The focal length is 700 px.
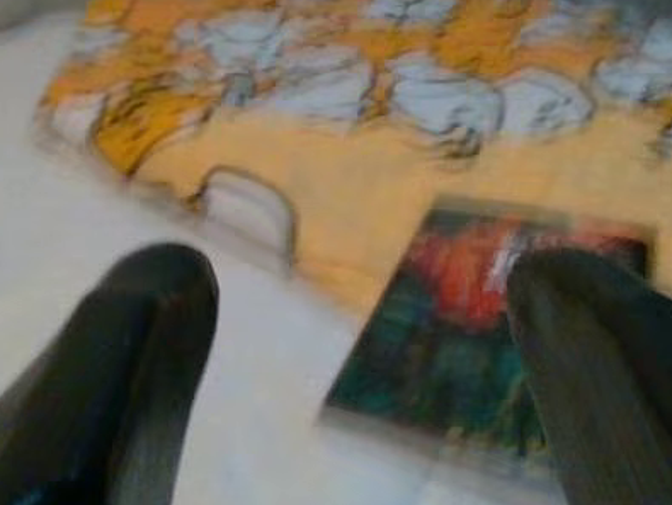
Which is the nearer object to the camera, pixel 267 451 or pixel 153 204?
pixel 267 451

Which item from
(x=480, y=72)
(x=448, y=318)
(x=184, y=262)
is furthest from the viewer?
(x=480, y=72)

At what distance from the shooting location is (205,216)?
1.676 ft

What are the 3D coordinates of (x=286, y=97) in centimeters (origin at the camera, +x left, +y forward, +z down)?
(5.1, 71.0, -16.0)

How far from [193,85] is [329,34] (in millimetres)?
229

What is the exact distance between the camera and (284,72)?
78.0 centimetres

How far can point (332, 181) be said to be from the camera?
0.496m

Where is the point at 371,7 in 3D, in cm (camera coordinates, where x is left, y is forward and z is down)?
(-5.3, 99.2, -35.7)

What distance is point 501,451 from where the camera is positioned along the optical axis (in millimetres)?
310

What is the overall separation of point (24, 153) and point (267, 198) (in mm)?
316

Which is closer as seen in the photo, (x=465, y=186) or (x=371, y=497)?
(x=371, y=497)

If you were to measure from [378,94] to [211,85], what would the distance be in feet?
0.608

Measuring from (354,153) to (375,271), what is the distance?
14.1cm

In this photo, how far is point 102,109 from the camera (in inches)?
24.58

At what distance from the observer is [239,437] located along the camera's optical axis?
1.119 ft

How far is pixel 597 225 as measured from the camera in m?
0.439

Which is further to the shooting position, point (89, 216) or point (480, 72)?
point (480, 72)

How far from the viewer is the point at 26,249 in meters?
0.503

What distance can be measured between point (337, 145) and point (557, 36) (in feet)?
1.283

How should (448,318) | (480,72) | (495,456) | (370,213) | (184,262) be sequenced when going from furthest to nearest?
1. (480,72)
2. (370,213)
3. (448,318)
4. (495,456)
5. (184,262)

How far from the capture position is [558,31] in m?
0.819

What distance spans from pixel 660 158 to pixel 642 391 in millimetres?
502

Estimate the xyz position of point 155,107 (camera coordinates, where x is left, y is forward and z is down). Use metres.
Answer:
(0.163, 0.613, -0.130)
